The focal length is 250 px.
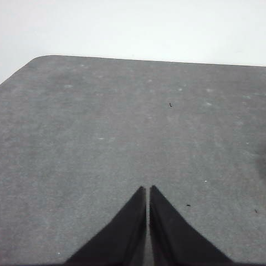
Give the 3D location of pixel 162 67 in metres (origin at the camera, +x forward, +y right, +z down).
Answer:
(0.658, 0.078, -0.171)

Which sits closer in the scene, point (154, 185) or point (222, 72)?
point (154, 185)

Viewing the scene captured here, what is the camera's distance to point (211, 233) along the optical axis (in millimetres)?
240

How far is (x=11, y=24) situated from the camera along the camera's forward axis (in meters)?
0.66

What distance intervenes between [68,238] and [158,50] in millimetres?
559

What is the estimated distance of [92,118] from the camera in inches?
16.64

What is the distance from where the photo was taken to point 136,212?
94 mm

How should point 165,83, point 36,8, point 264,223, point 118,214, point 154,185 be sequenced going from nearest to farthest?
point 118,214 < point 264,223 < point 154,185 < point 165,83 < point 36,8

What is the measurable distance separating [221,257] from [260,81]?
0.62 meters

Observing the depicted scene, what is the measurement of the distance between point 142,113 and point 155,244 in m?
0.35

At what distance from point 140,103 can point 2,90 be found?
0.883 feet

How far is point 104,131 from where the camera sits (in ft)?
1.28

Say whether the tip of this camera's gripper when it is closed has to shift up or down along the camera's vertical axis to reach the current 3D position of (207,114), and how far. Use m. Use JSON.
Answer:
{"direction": "up", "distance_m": 0.062}

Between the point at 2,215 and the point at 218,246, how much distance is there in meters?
0.21

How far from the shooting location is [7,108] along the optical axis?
17.46 inches

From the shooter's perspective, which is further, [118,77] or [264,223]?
[118,77]

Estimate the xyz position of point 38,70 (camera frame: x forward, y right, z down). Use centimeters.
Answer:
(60.9, -22.2, -14.7)

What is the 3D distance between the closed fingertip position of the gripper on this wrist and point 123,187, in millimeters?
171

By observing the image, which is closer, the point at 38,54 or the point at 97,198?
the point at 97,198

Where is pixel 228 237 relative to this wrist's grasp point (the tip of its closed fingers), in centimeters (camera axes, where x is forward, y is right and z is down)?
(11.4, 8.3, 7.0)

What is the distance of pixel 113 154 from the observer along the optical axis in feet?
1.12

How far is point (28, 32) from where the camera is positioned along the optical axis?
0.67m

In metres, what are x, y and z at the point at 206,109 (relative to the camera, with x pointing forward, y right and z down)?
(0.462, 0.137, -0.044)

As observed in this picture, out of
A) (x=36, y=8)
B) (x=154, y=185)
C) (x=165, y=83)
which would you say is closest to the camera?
(x=154, y=185)

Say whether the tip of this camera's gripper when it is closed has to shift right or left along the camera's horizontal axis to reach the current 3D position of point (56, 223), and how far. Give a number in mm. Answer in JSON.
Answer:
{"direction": "left", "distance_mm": 82}

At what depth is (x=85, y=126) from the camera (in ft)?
1.31

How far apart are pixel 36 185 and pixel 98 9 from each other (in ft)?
1.65
